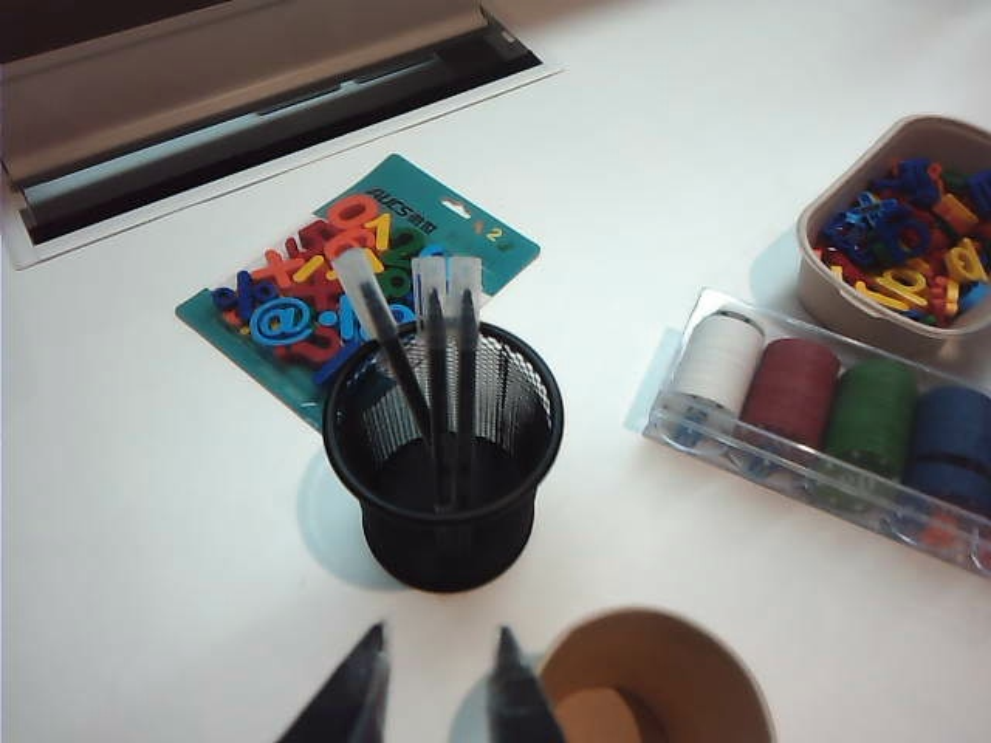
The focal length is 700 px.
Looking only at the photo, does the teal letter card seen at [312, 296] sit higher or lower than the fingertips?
higher
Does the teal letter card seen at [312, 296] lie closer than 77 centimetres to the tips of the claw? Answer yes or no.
yes
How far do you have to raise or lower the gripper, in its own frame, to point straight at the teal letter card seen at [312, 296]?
down 7.6 centimetres
